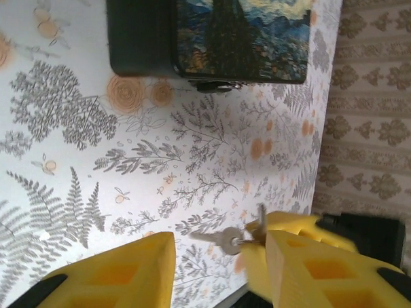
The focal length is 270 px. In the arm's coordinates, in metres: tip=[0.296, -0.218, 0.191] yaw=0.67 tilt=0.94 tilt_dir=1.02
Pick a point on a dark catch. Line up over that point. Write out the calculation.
Dark catch: pixel (214, 86)
Going straight down, the gripper lands at: (39, 169)
Gap right in the picture ≈ 0.168 m
Gap up in the picture ≈ 0.065 m
Picture right, in the arm's axes = (cos(yaw), sin(yaw)) = (cos(0.67), sin(0.67)) = (0.784, 0.621)
Picture up, in the arm's axes = (-sin(yaw), cos(yaw)) = (-0.621, 0.784)
Move = gap right * picture right + gap up * picture up = 0.168 * (0.784, 0.621) + 0.065 * (-0.621, 0.784) = (0.091, 0.155) m
Goal = tip + move = (0.296, -0.218) + (0.091, 0.155) = (0.387, -0.063) m
Distance to move = sqrt(0.091^2 + 0.155^2) = 0.180 m
Already lined up (within 0.02 m)? 0.180 >= 0.02, so no
